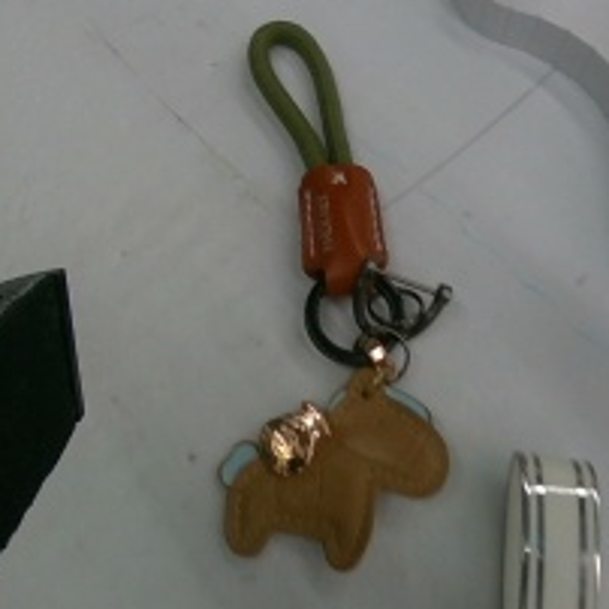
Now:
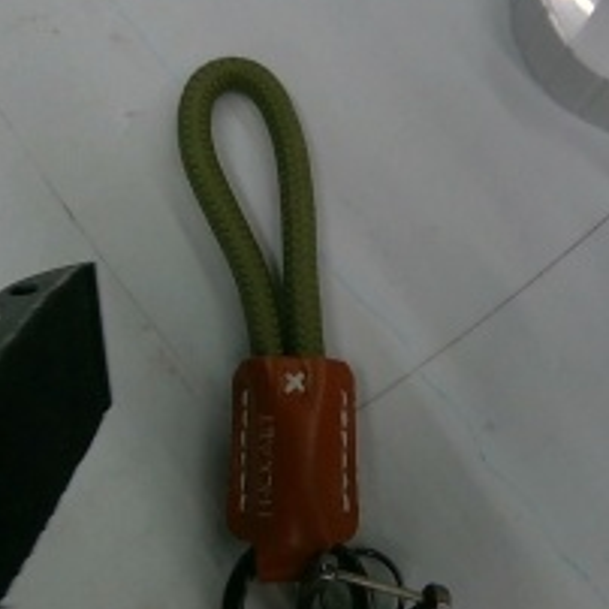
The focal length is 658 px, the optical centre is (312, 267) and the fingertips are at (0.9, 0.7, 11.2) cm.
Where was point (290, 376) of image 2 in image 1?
[335, 174]
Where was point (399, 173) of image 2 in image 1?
[390, 80]
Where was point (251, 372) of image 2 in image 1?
[310, 178]
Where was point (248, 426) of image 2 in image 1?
[312, 209]
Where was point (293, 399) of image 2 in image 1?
[339, 187]
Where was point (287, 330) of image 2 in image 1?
[330, 158]
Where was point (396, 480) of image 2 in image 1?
[409, 248]
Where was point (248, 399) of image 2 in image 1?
[310, 194]
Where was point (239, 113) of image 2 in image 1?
[284, 56]
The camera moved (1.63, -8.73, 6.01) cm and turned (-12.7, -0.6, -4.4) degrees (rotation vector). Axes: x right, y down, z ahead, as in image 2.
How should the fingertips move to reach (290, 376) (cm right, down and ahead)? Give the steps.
In image 1: (335, 174)
Lens distortion: small
Corrected for the turn = (335, 174) rotated by (12.7, 0.6, 4.4) degrees = (357, 20)
Parallax in y = 20 - 376 = -356 px
Pixels from centre = 20 - 267 = -247 px
Depth = (focal length * move down - pixels from centre * move ahead) / parallax = (658 * (-8.73) - (-247) * 6.01) / (-356) = (-5744.34 - (-1484.47)) / (-356) = -4259.87 / (-356) = 12.0 cm
Right of the camera = (x - centre x) * depth / focal length = (290 - 312) * 12.0 / 658 = -0.4 cm
Down from the camera = (y - centre y) * depth / focal length = (376 - 267) * 12.0 / 658 = 2.0 cm
From the fingertips = (right, down, depth) - fingertips = (-0.4, 2.0, 12.0) - (0.9, 0.7, 11.2) = (-1.3, 1.3, 0.8) cm
Between the fingers? maybe
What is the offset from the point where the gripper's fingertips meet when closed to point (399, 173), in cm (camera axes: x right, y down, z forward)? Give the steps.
In image 1: (390, 80)
Lens distortion: small
Corrected for the turn = (390, 80) rotated by (12.7, 0.6, 4.4) degrees = (426, -84)
Parallax in y = -84 - 173 = -257 px
Pixels from centre = -84 - 267 = -351 px
Depth = (focal length * move down - pixels from centre * move ahead) / parallax = (658 * (-8.73) - (-351) * 6.01) / (-257) = (-5744.34 - (-2109.51)) / (-257) = -3634.83 / (-257) = 14.1 cm
Right of the camera = (x - centre x) * depth / focal length = (399 - 312) * 14.1 / 658 = 1.9 cm
Down from the camera = (y - centre y) * depth / focal length = (173 - 267) * 14.1 / 658 = -2.0 cm
From the fingertips = (right, down, depth) - fingertips = (1.9, -2.0, 14.1) - (0.9, 0.7, 11.2) = (1.0, -2.7, 2.9) cm
Between the fingers? no
